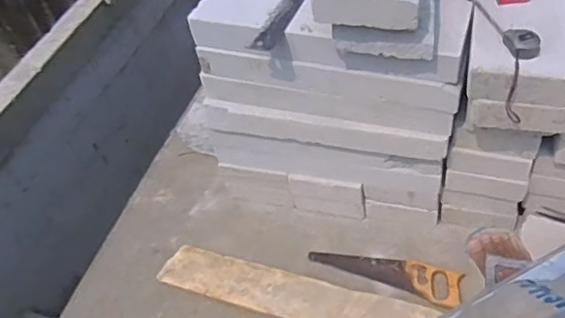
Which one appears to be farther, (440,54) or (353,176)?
(353,176)

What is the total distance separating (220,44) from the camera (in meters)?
1.30

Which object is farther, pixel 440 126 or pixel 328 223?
pixel 328 223

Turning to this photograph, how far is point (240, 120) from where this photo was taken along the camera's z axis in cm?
144.8

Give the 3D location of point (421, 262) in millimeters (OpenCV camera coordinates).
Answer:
(370, 275, 1479)

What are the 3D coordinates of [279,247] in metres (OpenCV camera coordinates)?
(-0.003, 0.246, 1.631)

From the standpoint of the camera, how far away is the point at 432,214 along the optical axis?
1.52 metres

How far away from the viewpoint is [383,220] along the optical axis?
155.8 cm

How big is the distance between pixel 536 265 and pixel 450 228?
60.4 centimetres

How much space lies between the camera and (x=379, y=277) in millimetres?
1461

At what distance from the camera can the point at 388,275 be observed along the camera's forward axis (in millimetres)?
1461

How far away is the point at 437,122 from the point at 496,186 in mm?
297

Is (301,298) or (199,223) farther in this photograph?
(199,223)

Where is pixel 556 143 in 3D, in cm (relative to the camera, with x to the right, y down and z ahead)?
(62.6, -3.3, 120.9)

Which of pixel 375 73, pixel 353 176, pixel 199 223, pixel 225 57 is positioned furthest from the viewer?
pixel 199 223

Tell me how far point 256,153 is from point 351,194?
10.88 inches

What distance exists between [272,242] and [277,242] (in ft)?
0.06

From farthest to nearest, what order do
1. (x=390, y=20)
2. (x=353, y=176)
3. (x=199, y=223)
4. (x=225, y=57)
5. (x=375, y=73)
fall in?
1. (x=199, y=223)
2. (x=353, y=176)
3. (x=225, y=57)
4. (x=375, y=73)
5. (x=390, y=20)

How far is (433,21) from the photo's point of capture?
3.566ft

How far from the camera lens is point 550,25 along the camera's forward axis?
1.10 m

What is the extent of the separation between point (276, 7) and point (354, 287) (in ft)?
2.33

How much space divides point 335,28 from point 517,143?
1.689 feet

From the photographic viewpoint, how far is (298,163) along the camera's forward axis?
59.66 inches
